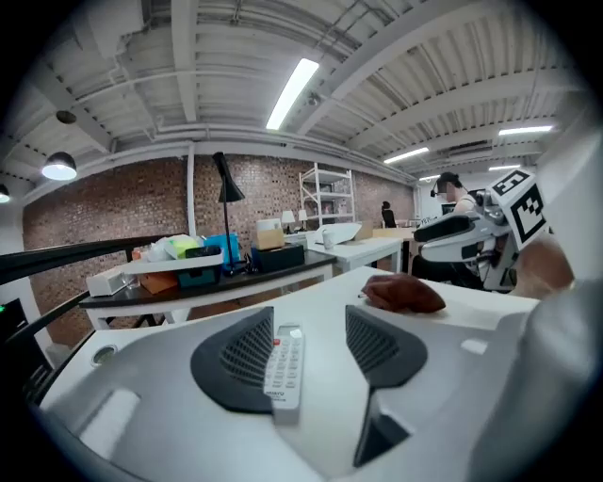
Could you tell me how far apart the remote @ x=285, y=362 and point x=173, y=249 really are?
564mm
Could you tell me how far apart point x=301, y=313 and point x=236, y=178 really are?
2765mm
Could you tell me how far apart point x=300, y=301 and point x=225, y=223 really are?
446mm
